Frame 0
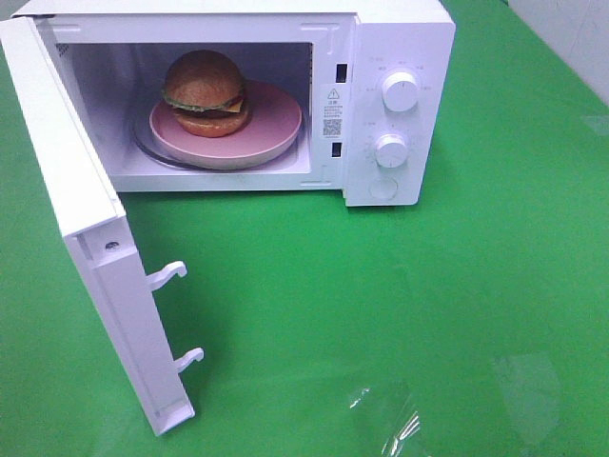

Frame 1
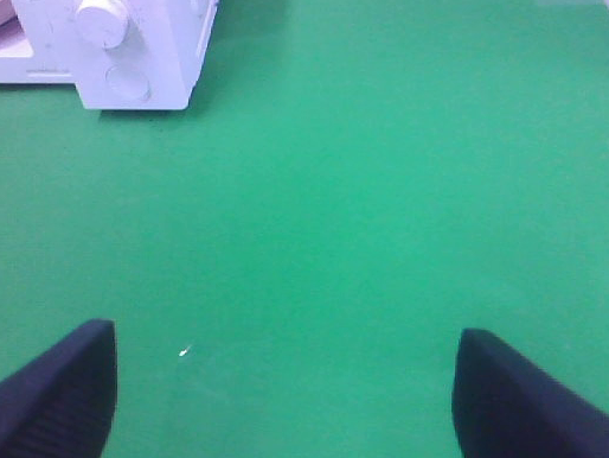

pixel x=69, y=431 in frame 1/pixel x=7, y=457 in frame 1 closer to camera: pixel x=7, y=457 in frame 1
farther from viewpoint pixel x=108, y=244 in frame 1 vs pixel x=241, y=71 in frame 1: pixel x=241, y=71 in frame 1
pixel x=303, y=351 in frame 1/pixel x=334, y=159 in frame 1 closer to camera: pixel x=303, y=351 in frame 1
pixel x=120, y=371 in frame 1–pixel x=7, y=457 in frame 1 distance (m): 0.327
